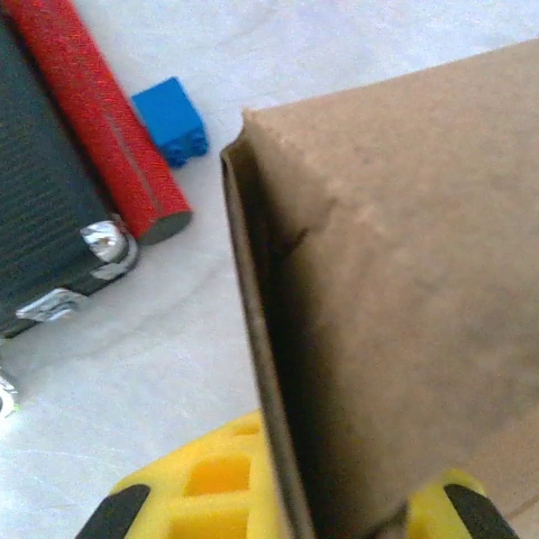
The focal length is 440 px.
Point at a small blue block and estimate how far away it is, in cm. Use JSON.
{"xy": [168, 115], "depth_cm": 26.9}
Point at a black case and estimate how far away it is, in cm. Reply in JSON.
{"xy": [32, 233], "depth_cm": 21.5}
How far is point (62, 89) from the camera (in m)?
0.260
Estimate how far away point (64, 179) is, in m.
0.222
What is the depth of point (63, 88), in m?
0.260
